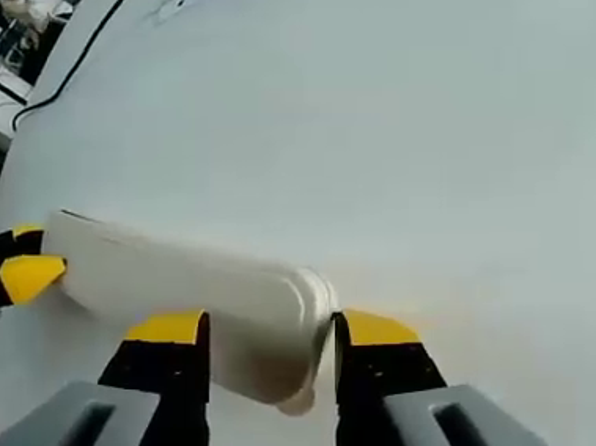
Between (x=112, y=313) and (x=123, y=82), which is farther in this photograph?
(x=123, y=82)

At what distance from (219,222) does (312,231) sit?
5.7 cm

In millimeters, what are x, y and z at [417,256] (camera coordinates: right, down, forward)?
(51, 16, 136)

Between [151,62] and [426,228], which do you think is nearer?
[426,228]

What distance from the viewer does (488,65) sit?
5.41 inches

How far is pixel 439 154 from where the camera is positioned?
0.141m

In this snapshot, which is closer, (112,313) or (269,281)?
(269,281)

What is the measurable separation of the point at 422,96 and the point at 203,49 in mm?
185

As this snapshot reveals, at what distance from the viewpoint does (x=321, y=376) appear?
0.139 m

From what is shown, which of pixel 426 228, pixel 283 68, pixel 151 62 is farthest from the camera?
pixel 151 62

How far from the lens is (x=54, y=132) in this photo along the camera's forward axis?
1.133 feet

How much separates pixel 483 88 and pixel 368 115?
63mm

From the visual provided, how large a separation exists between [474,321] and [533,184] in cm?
6.3

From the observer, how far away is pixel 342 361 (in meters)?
0.093

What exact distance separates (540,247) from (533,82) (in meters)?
0.081

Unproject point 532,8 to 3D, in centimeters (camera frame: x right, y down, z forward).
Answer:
(14.4, -11.5, 12.8)

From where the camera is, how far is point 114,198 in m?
0.236

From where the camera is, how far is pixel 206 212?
0.624 feet

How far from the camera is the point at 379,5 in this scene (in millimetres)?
175

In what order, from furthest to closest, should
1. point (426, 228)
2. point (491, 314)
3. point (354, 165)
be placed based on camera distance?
point (354, 165) > point (426, 228) > point (491, 314)

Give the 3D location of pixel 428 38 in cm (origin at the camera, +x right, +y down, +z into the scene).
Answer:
(7.6, -9.9, 15.5)

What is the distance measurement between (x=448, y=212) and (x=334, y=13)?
5.94 inches

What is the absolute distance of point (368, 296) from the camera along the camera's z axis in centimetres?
14.1
